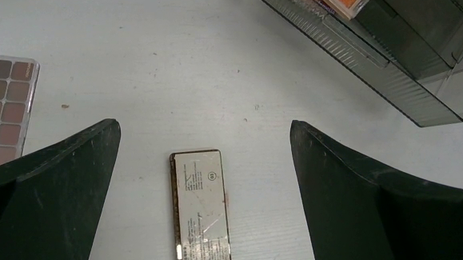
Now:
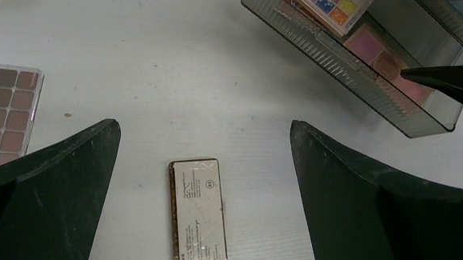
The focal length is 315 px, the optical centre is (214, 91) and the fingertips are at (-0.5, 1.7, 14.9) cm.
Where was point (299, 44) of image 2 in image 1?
[305, 28]
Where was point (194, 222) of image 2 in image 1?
[196, 215]
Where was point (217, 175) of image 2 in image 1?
[220, 167]
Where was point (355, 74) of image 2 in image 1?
[364, 61]
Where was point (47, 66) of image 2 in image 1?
[42, 55]
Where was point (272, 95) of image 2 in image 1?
[276, 83]
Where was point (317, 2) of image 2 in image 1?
out of view
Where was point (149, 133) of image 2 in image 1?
[149, 124]
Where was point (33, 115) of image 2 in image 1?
[29, 107]
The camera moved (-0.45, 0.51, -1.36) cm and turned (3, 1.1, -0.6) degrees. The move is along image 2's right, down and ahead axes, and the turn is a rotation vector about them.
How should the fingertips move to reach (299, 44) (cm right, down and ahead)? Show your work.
Match in image 1: (305, 28)
Lens distortion: small
Without the rotation = (305, 28) rotated by (-3, -1.1, 0.6) degrees = (298, 46)
Parallax in y = 46 − 44 = 2 px, too small to triangulate
Depth ≈ 33.1 cm
Right of the camera = (x − centre x) × depth ÷ focal length = (299 − 214) × 33.1 ÷ 315 = 8.9 cm
Down from the camera = (y − centre y) × depth ÷ focal length = (44 − 91) × 33.1 ÷ 315 = -4.9 cm
From the fingertips = (right, down, depth) − fingertips = (8.9, -4.9, 33.1) − (-0.5, 1.7, 14.9) = (9.4, -6.6, 18.2) cm
Between the fingers? no
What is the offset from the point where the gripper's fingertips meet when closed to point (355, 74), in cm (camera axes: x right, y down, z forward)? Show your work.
Match in image 1: (364, 61)
Lens distortion: small
Without the rotation = (364, 61) rotated by (-3, -1.1, 0.6) degrees = (356, 79)
Parallax in y = 79 − 74 = 5 px, too small to triangulate
Depth ≈ 31.0 cm
Right of the camera = (x − centre x) × depth ÷ focal length = (355 − 214) × 31.0 ÷ 315 = 13.9 cm
Down from the camera = (y − centre y) × depth ÷ focal length = (74 − 91) × 31.0 ÷ 315 = -1.7 cm
From the fingertips = (right, down, depth) − fingertips = (13.9, -1.7, 31.0) − (-0.5, 1.7, 14.9) = (14.4, -3.4, 16.1) cm
Between the fingers? no
